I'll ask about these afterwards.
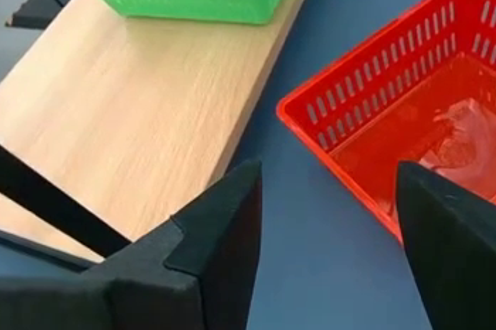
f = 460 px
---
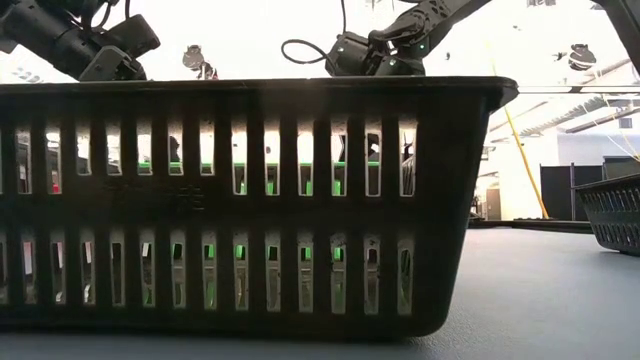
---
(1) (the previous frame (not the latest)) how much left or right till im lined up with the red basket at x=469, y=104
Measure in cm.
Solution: 10.4 to the right
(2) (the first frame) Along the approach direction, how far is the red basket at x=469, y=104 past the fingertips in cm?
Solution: 17.7
